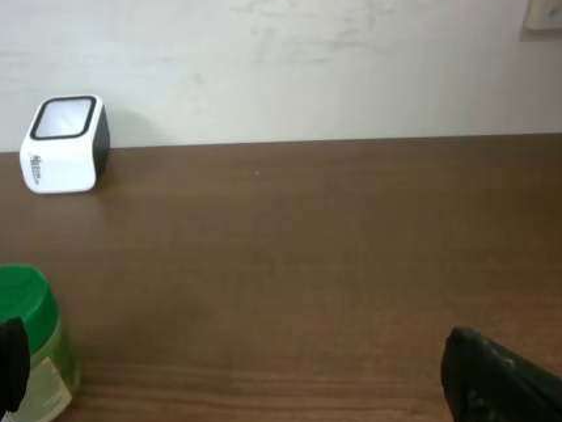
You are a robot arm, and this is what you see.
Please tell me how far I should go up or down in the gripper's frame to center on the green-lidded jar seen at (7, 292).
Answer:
down 8.3 centimeters
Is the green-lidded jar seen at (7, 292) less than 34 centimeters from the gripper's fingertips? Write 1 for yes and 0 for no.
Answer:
1
